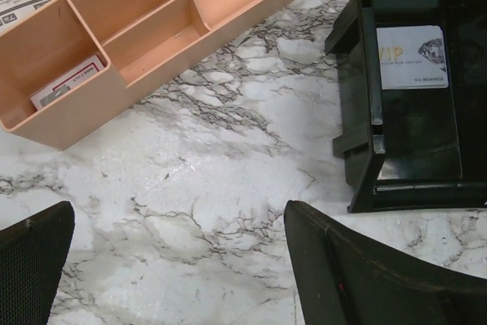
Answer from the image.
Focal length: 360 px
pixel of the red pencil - not found
